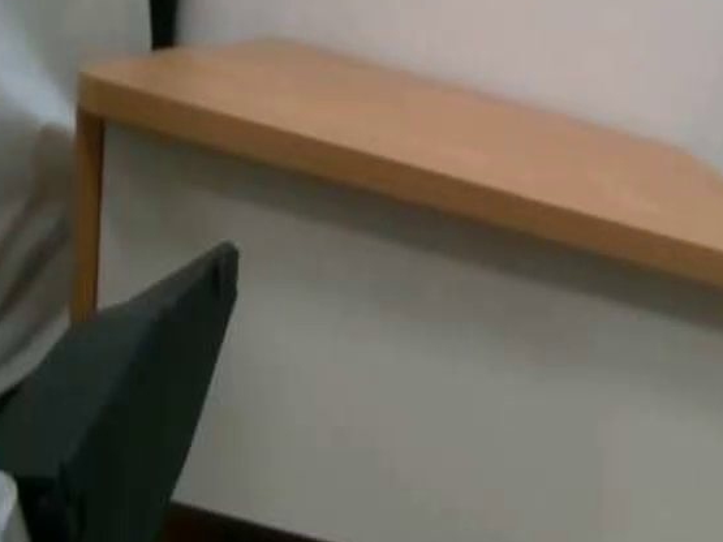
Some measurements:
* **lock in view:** NO
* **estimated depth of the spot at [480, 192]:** 26.3 centimeters
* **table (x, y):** [443, 158]
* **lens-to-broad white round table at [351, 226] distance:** no broad white round table in view
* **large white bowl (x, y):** not in view
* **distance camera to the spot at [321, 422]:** 31.8 centimeters
